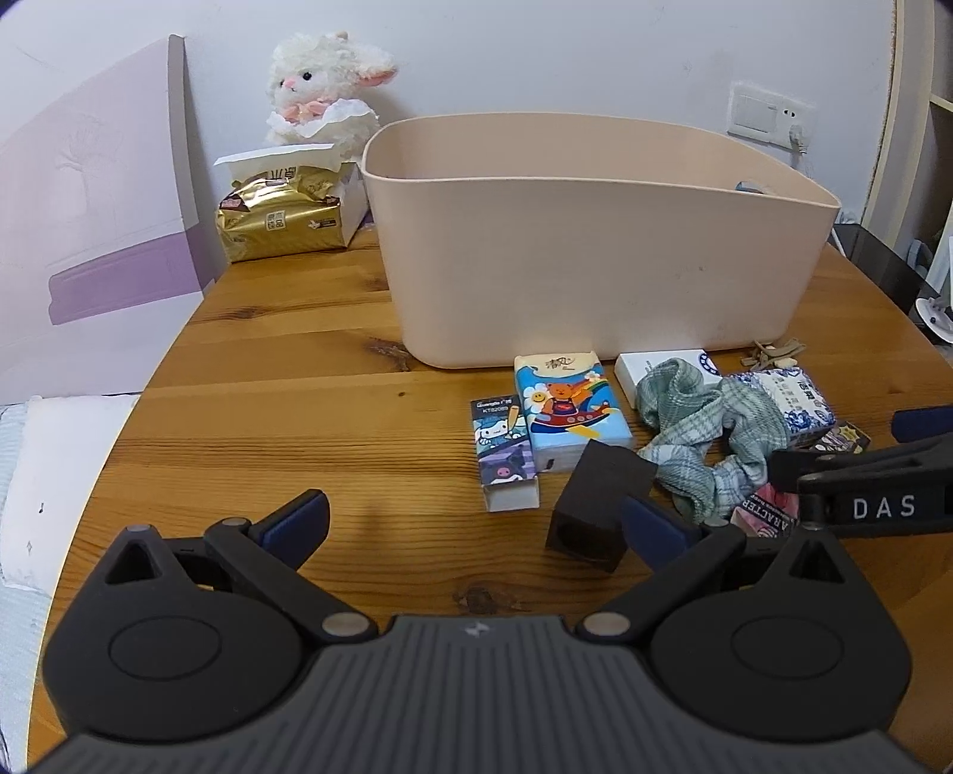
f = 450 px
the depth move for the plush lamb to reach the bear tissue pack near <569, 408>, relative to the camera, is closer
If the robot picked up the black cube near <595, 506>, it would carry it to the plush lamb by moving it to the left in the frame.
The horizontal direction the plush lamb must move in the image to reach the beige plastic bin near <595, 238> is right.
